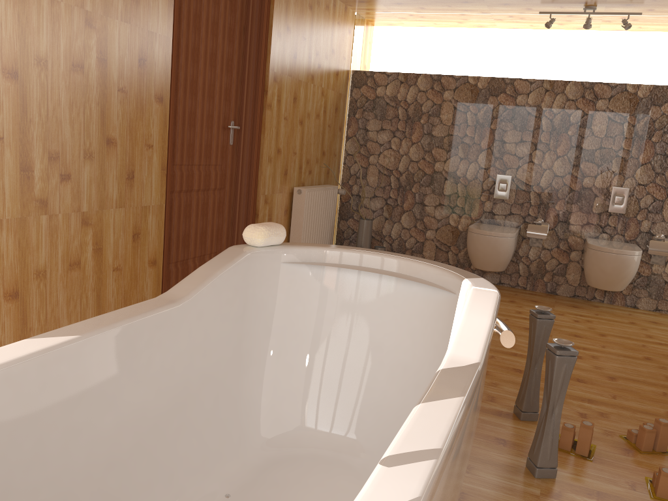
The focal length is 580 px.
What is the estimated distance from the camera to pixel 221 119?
12.1 feet

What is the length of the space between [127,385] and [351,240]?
4065mm

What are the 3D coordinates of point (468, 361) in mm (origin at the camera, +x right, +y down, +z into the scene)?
(303, 250, 1301)

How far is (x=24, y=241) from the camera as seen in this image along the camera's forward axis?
7.43 ft

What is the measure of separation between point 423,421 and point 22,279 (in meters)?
1.90

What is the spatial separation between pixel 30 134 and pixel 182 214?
1.29m

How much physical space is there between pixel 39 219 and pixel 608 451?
2400 millimetres

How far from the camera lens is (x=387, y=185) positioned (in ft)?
17.0

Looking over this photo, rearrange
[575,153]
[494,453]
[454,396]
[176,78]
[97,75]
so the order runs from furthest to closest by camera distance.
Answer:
[575,153]
[176,78]
[97,75]
[494,453]
[454,396]

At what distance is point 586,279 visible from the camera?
445 centimetres

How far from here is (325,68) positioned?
4673 millimetres

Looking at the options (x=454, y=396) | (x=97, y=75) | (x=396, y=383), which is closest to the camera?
(x=454, y=396)

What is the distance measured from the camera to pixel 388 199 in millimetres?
5191

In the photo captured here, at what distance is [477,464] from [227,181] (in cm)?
251

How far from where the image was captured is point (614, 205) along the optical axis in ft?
14.8

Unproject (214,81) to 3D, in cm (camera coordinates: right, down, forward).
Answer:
(-73, -104, 355)

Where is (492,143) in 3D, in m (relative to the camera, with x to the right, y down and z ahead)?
(1.32, -0.88, 4.80)

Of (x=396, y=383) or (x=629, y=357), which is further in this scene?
(x=629, y=357)

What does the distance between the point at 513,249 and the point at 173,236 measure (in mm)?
2590

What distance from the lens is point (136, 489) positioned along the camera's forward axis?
141cm

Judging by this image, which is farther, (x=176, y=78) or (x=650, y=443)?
(x=176, y=78)

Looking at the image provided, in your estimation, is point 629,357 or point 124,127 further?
point 629,357

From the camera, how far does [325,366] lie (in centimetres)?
202
